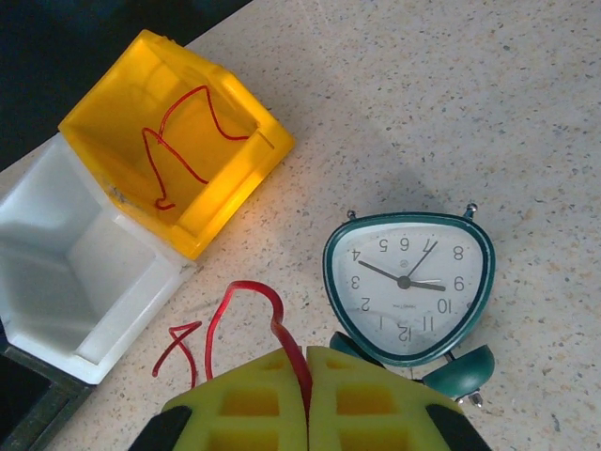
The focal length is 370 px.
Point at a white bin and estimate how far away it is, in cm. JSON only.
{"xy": [56, 254], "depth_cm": 36.6}
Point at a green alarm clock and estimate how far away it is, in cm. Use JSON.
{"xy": [410, 287], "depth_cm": 18.9}
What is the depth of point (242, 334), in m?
0.271
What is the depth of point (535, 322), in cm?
19.9
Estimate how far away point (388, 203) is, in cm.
25.9
